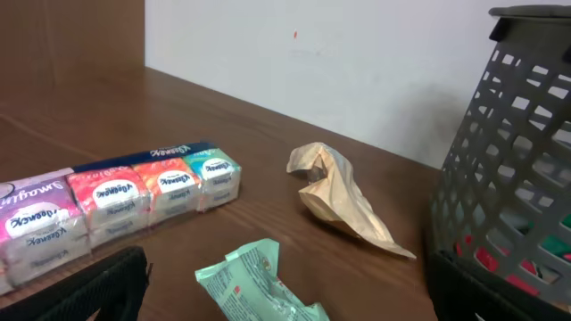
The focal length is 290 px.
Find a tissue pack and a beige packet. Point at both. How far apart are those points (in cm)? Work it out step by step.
Tissue pack: at (42, 224), depth ≈ 22.0 cm
Beige packet: at (332, 196), depth ≈ 34.4 cm
Offset in the image plane ≈ 24.1 cm
Depth offset = 34.4 - 22.0 = 12.4 cm
Straight-line distance = sqrt(offset in the image plane^2 + depth offset^2) = sqrt(24.1^2 + 12.4^2) = 27.1 cm
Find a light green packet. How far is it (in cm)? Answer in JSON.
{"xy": [241, 282], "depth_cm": 23.5}
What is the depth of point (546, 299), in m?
0.208
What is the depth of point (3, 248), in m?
0.204
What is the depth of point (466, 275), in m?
0.075
